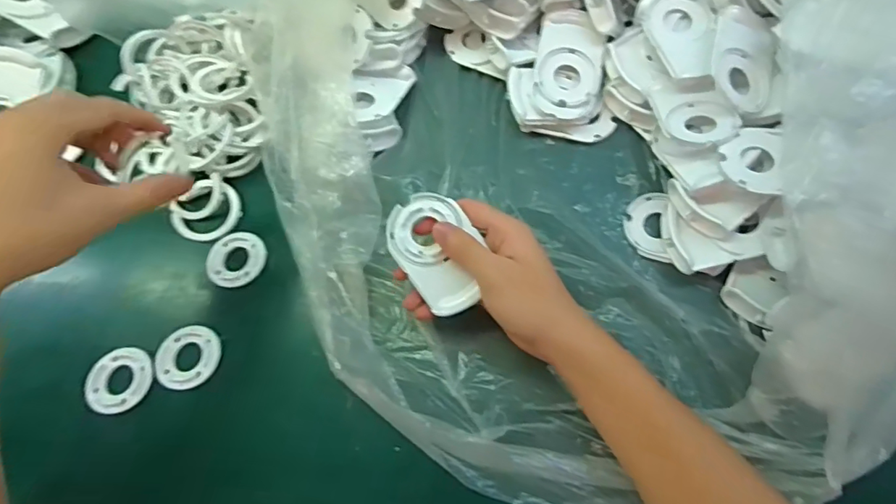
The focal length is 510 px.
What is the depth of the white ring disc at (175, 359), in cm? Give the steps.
Edge pixels: (154, 357), (221, 357)
Actual span: about 4.9 cm
Apparent span = 221 - 154 = 67 px
Distance from the camera = focal length * actual span / apparent span = 510 * 4.9 / 67 = 37.3 cm
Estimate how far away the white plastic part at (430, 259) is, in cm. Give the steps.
Edge pixels: (399, 204), (473, 306)
Actual span: about 8.8 cm
Apparent span = sqrt((473 - 399)^2 + (306 - 204)^2) = 126 px
Distance from the camera = focal length * actual span / apparent span = 510 * 8.8 / 126 = 35.6 cm
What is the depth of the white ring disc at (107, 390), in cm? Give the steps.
Edge pixels: (84, 381), (152, 381)
Actual span: about 4.9 cm
Apparent span = 152 - 84 = 68 px
Distance from the camera = focal length * actual span / apparent span = 510 * 4.9 / 68 = 36.8 cm
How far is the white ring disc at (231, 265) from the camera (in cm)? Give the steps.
Edge pixels: (206, 259), (267, 259)
Actual span: about 4.9 cm
Apparent span = 267 - 206 = 61 px
Distance from the camera = focal length * actual span / apparent span = 510 * 4.9 / 61 = 41.0 cm
